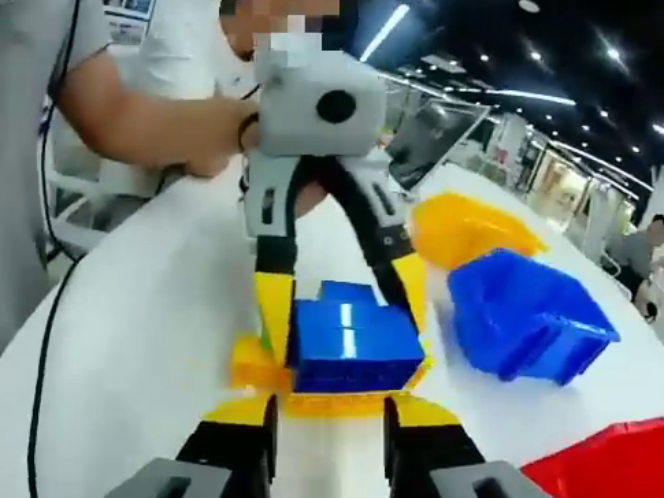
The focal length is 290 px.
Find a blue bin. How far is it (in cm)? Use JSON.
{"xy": [529, 320], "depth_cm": 17.7}
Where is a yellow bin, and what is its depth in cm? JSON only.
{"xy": [457, 227], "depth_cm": 32.8}
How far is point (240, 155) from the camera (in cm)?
57.6
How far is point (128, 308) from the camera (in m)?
0.184
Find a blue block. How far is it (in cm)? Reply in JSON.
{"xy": [333, 292], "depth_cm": 16.6}
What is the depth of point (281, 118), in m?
0.138
